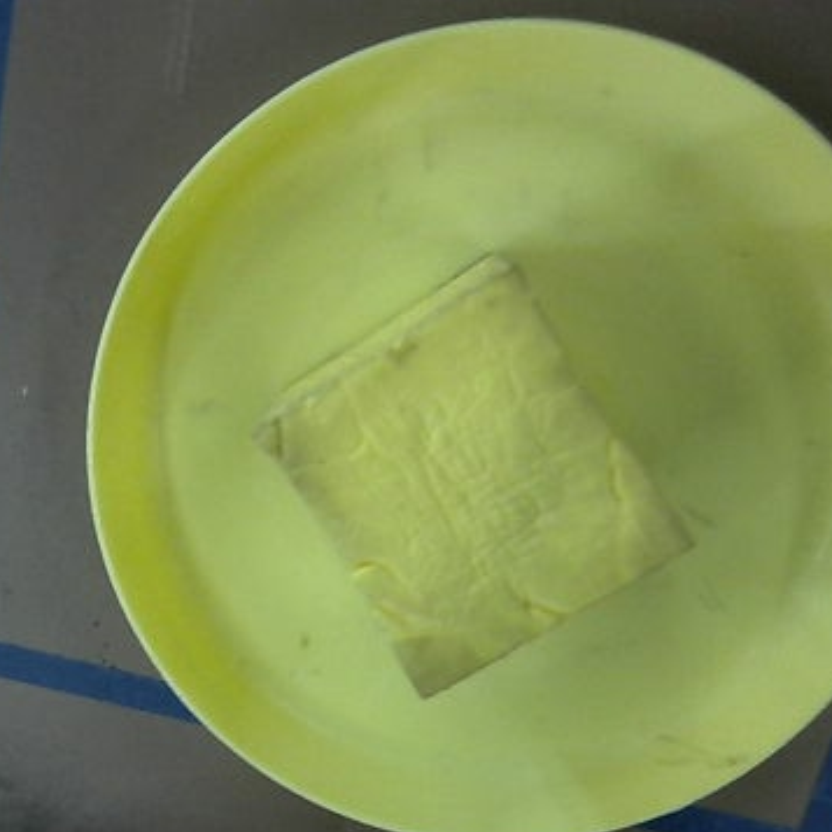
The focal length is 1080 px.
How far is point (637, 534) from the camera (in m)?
0.197
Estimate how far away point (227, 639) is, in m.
0.269
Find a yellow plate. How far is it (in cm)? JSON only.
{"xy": [224, 257], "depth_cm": 24.4}
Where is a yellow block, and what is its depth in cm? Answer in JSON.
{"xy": [474, 476], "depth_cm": 19.6}
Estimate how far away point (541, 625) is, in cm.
20.3
